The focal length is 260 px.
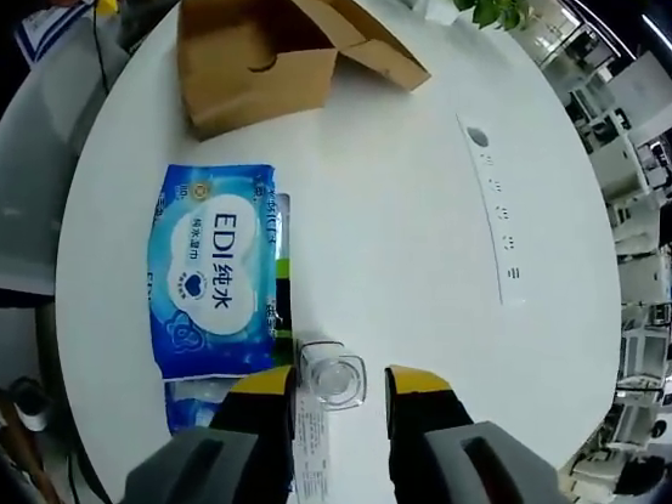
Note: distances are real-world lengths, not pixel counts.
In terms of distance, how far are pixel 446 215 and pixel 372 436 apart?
0.847 feet

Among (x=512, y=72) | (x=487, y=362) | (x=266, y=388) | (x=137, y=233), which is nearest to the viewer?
(x=266, y=388)

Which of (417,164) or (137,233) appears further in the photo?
(417,164)

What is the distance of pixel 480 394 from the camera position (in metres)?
0.24

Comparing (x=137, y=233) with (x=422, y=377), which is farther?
(x=137, y=233)

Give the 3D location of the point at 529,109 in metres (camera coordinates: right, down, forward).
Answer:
(0.461, -0.346, 0.412)

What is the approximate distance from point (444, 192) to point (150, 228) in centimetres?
33.1

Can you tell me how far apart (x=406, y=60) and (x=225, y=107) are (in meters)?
0.20

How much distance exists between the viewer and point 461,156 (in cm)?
30.8

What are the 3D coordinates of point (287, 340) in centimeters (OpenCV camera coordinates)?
(-4.3, 7.9, 21.6)

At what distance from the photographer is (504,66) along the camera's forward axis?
1.487ft

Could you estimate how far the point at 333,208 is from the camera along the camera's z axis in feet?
0.83

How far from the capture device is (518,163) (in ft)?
1.11

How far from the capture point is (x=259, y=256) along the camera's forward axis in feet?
0.62

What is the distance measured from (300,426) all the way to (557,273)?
43.8 centimetres

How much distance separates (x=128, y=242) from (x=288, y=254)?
175 mm

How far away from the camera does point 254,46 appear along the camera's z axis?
0.935 ft

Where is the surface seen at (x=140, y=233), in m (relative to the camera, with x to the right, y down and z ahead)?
(-0.200, -0.020, 0.206)

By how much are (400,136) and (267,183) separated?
185 mm

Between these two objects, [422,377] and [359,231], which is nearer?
[422,377]

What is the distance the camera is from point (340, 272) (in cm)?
24.0

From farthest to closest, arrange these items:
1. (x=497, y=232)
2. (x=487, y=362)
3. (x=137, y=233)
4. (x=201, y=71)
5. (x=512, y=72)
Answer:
1. (x=512, y=72)
2. (x=497, y=232)
3. (x=487, y=362)
4. (x=137, y=233)
5. (x=201, y=71)

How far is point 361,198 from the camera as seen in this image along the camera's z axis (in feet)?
0.85
